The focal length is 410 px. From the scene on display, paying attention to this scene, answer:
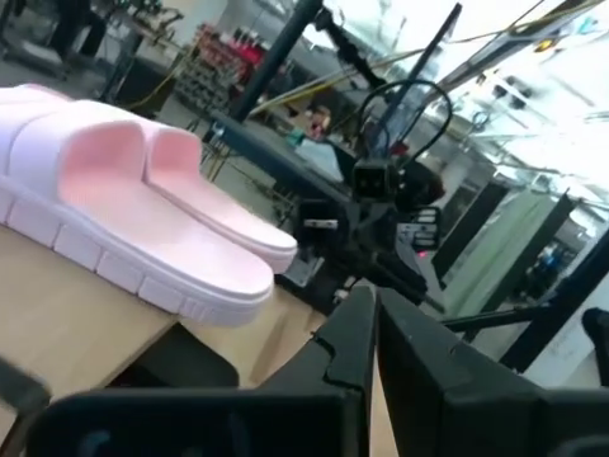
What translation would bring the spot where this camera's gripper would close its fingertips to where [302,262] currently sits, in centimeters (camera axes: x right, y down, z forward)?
(-2.1, 4.0, 62.3)

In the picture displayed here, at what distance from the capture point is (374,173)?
0.545 meters

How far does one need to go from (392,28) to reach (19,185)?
12.546ft

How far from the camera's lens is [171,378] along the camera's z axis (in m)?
0.364

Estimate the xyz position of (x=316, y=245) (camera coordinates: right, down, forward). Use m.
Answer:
(0.017, 0.024, 0.568)

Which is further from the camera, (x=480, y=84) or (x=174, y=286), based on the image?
(x=480, y=84)

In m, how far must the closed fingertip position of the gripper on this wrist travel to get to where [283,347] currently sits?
0.487

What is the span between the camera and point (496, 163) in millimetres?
3945

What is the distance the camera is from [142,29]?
3449 millimetres

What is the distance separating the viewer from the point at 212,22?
3.341 metres

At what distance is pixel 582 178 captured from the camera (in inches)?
137.60

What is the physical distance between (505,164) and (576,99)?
0.886 metres

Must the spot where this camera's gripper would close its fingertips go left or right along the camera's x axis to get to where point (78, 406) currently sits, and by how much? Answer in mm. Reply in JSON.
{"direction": "left", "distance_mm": 38}

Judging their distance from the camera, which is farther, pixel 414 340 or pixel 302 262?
pixel 302 262

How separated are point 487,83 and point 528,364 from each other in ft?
12.762

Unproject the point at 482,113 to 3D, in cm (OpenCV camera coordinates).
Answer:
(177.2, -114.2, 395.5)

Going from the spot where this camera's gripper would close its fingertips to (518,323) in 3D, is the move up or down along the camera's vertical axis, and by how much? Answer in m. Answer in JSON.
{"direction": "down", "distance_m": 0.157}

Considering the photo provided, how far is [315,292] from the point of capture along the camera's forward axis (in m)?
0.733

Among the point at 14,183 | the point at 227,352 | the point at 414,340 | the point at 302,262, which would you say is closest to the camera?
the point at 414,340

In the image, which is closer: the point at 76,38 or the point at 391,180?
the point at 391,180

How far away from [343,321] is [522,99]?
4.520 meters

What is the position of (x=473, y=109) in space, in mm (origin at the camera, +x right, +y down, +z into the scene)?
(1687, -1182, 3971)

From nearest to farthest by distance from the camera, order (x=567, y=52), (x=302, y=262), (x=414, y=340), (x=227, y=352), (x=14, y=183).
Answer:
1. (x=414, y=340)
2. (x=14, y=183)
3. (x=227, y=352)
4. (x=302, y=262)
5. (x=567, y=52)

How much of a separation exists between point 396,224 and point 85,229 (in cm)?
34.6

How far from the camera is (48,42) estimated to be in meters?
3.485

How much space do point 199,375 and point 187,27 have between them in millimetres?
3564

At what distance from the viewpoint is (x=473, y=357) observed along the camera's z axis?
6.5cm
